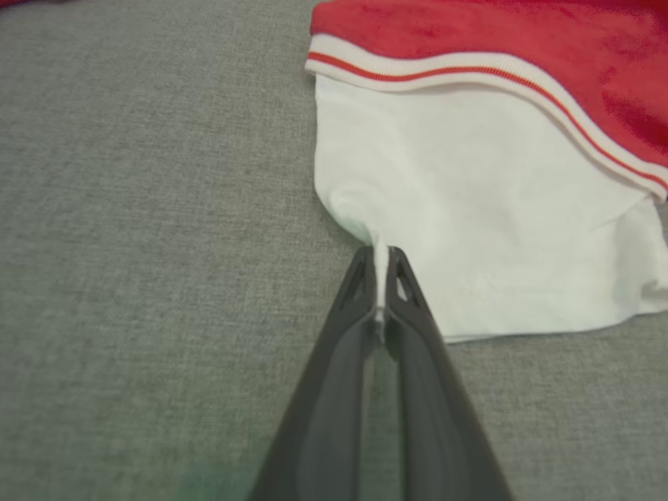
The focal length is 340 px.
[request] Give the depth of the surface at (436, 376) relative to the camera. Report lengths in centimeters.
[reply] 6.3 cm.
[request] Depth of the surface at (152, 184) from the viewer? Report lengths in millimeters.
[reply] 113 mm.
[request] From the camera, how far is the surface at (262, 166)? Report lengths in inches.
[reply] 4.7 in.
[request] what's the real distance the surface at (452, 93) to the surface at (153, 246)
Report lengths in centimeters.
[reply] 11.7 cm.
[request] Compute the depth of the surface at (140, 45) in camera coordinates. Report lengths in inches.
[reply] 6.0 in.
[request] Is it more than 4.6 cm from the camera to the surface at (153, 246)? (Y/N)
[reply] Y.
